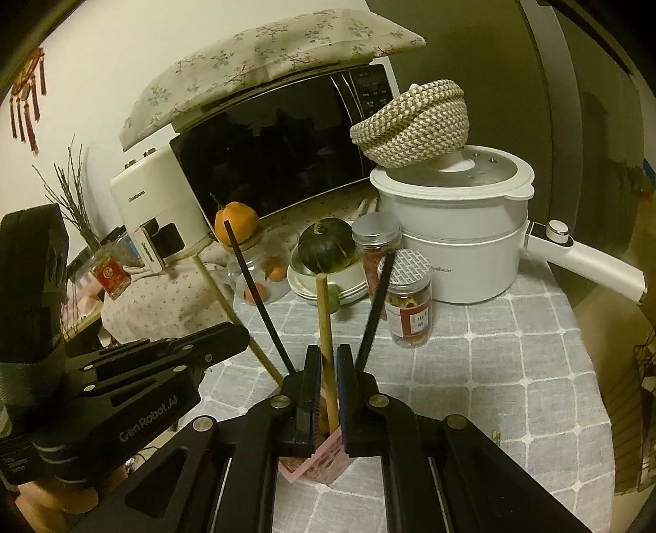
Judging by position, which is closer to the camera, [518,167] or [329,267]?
[518,167]

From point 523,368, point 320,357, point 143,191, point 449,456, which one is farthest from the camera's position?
point 143,191

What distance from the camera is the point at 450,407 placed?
0.23m

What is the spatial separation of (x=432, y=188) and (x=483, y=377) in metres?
0.22

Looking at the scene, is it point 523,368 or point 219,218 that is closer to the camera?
point 523,368

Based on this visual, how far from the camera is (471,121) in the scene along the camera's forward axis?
42.0 centimetres

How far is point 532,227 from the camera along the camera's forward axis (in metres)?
0.24

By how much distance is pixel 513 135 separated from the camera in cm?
32.3

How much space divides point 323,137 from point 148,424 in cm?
48.6

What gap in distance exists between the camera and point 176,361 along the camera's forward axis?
10.4cm

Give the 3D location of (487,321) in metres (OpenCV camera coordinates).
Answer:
(0.214, 0.044, 0.293)

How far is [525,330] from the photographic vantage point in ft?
0.84

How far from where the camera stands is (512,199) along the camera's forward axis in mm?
193

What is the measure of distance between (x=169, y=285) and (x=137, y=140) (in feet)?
1.17

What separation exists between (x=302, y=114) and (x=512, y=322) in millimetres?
479

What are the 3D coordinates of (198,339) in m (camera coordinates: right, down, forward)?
(-0.079, 0.031, 0.134)

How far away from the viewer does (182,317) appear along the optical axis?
0.55 metres

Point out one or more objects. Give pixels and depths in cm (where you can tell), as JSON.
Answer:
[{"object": "green squash", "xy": [325, 246], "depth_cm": 37.9}, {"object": "white pot", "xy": [459, 254], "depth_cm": 26.4}, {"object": "pink basket", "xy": [311, 461]}]
